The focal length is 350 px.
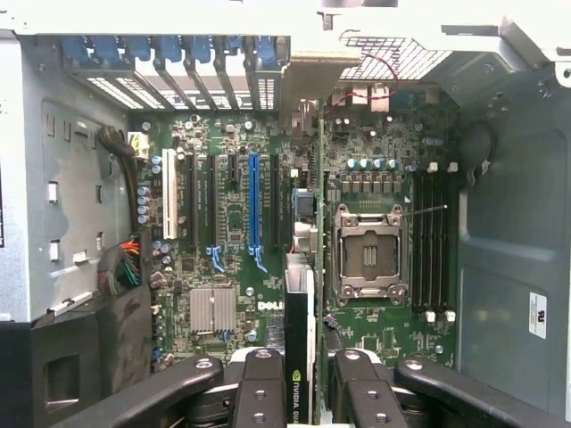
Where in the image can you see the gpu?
(300, 302)

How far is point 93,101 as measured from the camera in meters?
0.275

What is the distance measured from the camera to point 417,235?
13.98 inches

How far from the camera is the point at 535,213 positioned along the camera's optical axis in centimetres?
25.0

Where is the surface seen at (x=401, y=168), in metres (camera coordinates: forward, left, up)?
(0.353, -0.117, 0.050)

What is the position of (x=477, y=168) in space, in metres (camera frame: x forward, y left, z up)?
(0.324, -0.180, 0.047)

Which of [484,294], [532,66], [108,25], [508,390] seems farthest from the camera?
[484,294]

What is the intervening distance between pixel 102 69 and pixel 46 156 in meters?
0.069

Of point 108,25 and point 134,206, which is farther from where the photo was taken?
point 134,206

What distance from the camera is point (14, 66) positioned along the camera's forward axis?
7.79 inches

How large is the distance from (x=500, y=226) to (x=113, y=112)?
351 millimetres

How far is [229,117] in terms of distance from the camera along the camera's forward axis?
0.347 m

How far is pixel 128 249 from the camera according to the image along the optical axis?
311mm

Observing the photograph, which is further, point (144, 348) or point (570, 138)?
point (144, 348)

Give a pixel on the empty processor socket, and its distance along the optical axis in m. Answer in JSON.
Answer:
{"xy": [366, 259], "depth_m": 0.354}

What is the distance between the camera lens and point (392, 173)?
13.87 inches

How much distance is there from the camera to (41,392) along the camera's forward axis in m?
0.209

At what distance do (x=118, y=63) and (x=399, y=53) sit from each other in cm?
19.6

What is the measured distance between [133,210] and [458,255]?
328 mm
